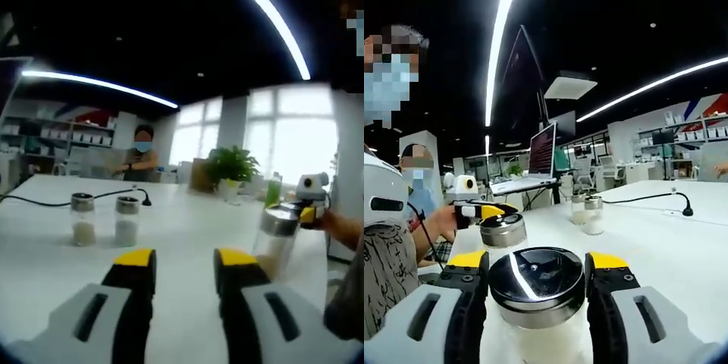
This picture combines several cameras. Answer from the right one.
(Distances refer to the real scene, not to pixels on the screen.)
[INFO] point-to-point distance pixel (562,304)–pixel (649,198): 67.4 cm
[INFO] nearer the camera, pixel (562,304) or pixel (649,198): pixel (562,304)
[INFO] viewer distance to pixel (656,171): 323.7 cm
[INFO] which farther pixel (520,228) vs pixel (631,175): pixel (631,175)
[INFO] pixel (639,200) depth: 58.8 cm
